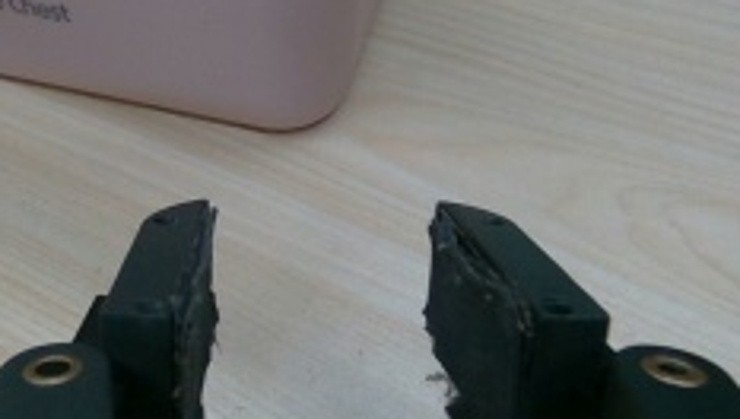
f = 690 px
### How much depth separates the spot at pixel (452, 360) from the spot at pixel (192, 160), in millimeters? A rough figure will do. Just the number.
106

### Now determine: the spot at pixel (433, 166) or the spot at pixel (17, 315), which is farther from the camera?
spot at pixel (433, 166)

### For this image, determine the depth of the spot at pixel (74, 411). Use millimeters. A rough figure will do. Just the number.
60

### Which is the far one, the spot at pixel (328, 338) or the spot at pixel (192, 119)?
spot at pixel (192, 119)

